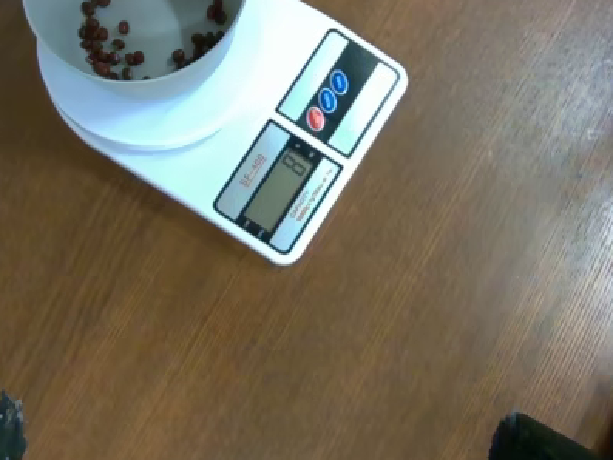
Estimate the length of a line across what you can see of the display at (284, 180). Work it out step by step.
Actual span: about 5.1 cm
Opposite edges: (256, 224), (300, 157)
Span in the image = sqrt((300 - 256)^2 + (224 - 157)^2) = 80 px
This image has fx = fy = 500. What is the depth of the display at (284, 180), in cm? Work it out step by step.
Distance = focal length * actual span / span in the image = 500 * 5.1 / 80 = 31.9 cm
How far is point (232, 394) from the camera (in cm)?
31.4
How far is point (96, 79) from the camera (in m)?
0.25
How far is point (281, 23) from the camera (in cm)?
32.3
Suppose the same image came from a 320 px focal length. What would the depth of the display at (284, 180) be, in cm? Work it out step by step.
Distance = focal length * actual span / span in the image = 320 * 5.1 / 80 = 20.4 cm
